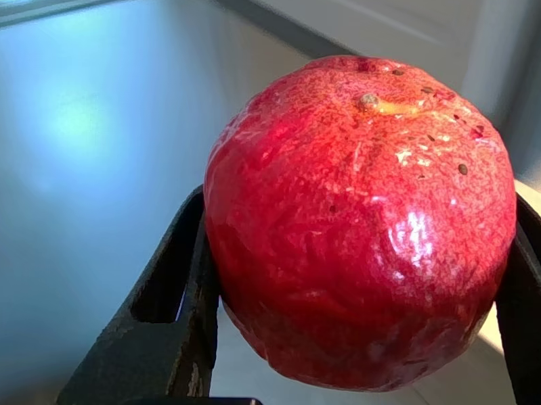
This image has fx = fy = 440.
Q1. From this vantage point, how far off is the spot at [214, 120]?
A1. 80.4 centimeters

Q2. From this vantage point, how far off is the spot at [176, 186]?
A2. 83.8 centimeters

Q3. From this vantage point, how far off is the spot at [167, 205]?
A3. 85.1 centimeters

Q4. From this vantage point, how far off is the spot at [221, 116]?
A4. 80.8 centimeters

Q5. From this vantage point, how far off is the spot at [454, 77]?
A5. 26.7 centimeters

